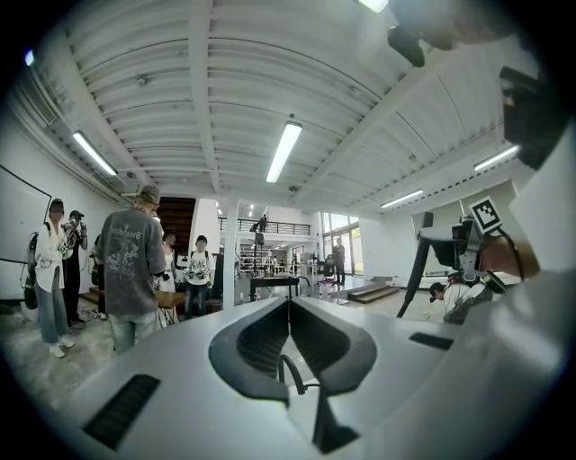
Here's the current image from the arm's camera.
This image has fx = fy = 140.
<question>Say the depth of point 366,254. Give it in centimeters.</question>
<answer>About 522.1 cm from the camera.</answer>
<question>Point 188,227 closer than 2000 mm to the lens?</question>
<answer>No.</answer>
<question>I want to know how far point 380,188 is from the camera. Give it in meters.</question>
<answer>About 2.929 m from the camera.</answer>
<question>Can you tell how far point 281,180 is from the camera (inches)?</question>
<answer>That's 109.5 in.</answer>
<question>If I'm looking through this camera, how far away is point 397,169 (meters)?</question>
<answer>Looks like 2.145 m.</answer>
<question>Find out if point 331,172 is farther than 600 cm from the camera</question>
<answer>No.</answer>
